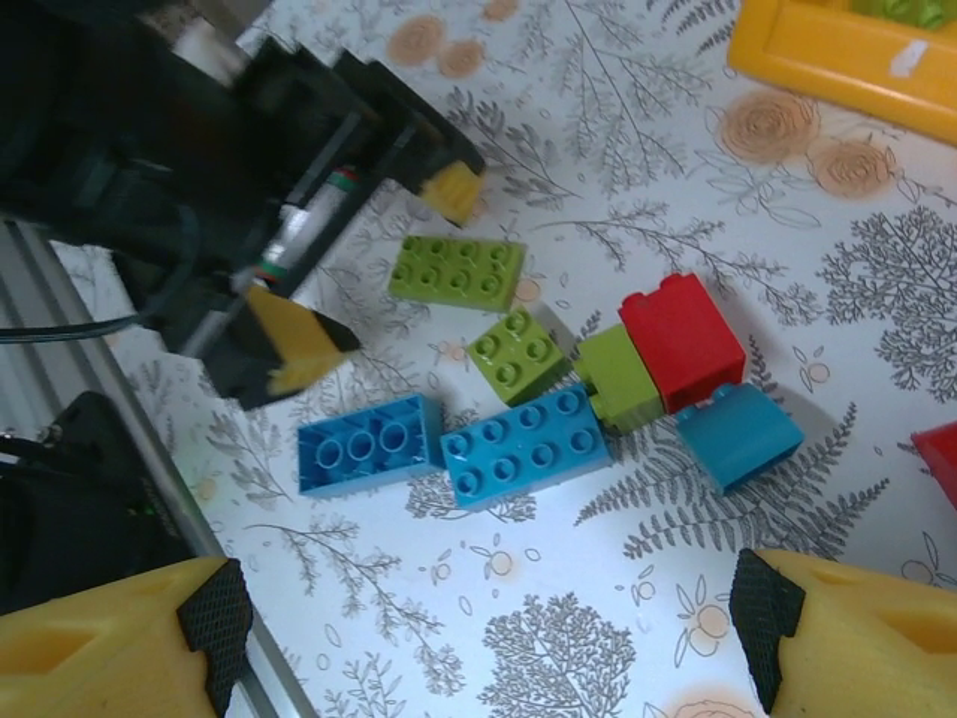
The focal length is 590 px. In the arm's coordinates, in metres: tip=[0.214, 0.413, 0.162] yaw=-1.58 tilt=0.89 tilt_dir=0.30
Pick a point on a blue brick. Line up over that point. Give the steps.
Blue brick: at (543, 442)
Going straight down, the gripper lands at: (621, 590)
Error right in the picture ≈ -0.022 m
Error up in the picture ≈ 0.055 m
Picture right, in the arm's axes = (cos(yaw), sin(yaw)) = (cos(-1.58), sin(-1.58)) = (-0.009, -1.000)
Picture up, in the arm's axes = (-sin(yaw), cos(yaw)) = (1.000, -0.009)
Move = error right × picture right + error up × picture up = -0.022 × (-0.009, -1.000) + 0.055 × (1.000, -0.009) = (0.055, 0.022) m
Target = tip + move = (0.214, 0.413) + (0.055, 0.022) = (0.269, 0.435) m
Distance to move = √(0.055² + 0.022²) = 0.059 m
Lined up before moving (within 0.02 m)? 0.059 ≥ 0.02, so no
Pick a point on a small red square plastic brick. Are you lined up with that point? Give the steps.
Small red square plastic brick: at (693, 355)
Going straight down, the gripper lands at: (621, 590)
Error right in the picture ≈ 0.038 m
Error up in the picture ≈ 0.076 m
Picture right, in the arm's axes = (cos(yaw), sin(yaw)) = (cos(-1.58), sin(-1.58)) = (-0.009, -1.000)
Picture up, in the arm's axes = (-sin(yaw), cos(yaw)) = (1.000, -0.009)
Move = error right × picture right + error up × picture up = 0.038 × (-0.009, -1.000) + 0.076 × (1.000, -0.009) = (0.076, -0.039) m
Target = tip + move = (0.214, 0.413) + (0.076, -0.039) = (0.290, 0.374) m
Distance to move = √(0.076² + (-0.039)²) = 0.085 m
Lined up (within 0.02 m)? 0.085 ≥ 0.02, so no
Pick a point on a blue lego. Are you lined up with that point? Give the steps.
Blue lego: at (742, 433)
Going straight down, the gripper lands at: (621, 590)
Error right in the picture ≈ 0.050 m
Error up in the picture ≈ 0.047 m
Picture right, in the arm's axes = (cos(yaw), sin(yaw)) = (cos(-1.58), sin(-1.58)) = (-0.009, -1.000)
Picture up, in the arm's axes = (-sin(yaw), cos(yaw)) = (1.000, -0.009)
Move = error right × picture right + error up × picture up = 0.050 × (-0.009, -1.000) + 0.047 × (1.000, -0.009) = (0.047, -0.050) m
Target = tip + move = (0.214, 0.413) + (0.047, -0.050) = (0.261, 0.363) m
Distance to move = √(0.047² + (-0.050)²) = 0.069 m
Lined up (within 0.02 m)? 0.069 ≥ 0.02, so no
